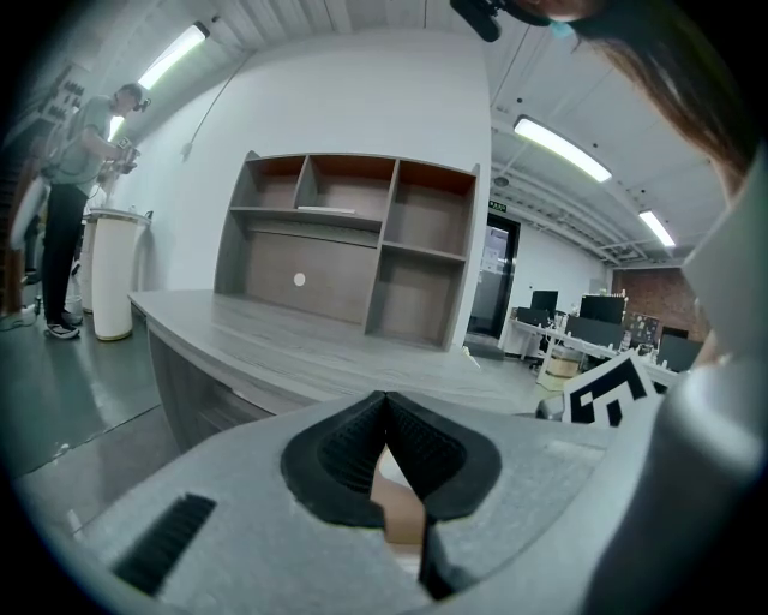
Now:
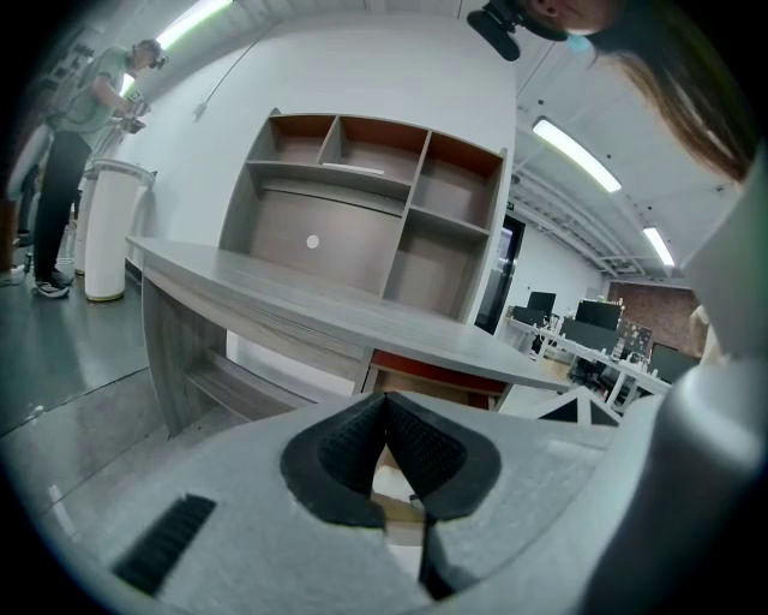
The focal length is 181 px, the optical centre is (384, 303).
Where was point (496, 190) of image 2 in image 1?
[471, 210]
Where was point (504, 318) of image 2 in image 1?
[509, 321]
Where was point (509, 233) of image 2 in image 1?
[505, 233]
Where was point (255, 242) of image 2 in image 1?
[247, 282]
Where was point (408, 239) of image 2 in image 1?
[388, 269]
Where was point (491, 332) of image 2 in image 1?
[497, 336]
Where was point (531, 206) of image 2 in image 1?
[523, 204]
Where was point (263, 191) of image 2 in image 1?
[249, 233]
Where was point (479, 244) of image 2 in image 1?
[458, 268]
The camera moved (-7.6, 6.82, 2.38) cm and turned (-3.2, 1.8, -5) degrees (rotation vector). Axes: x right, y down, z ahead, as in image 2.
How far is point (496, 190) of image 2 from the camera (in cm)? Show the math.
In image 1: (471, 210)
Lens distortion: too large to triangulate
Estimated depth ≈ 46.2 cm
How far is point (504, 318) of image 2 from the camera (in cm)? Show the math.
In image 1: (509, 321)
Lens distortion: too large to triangulate
Estimated depth ≈ 318.4 cm
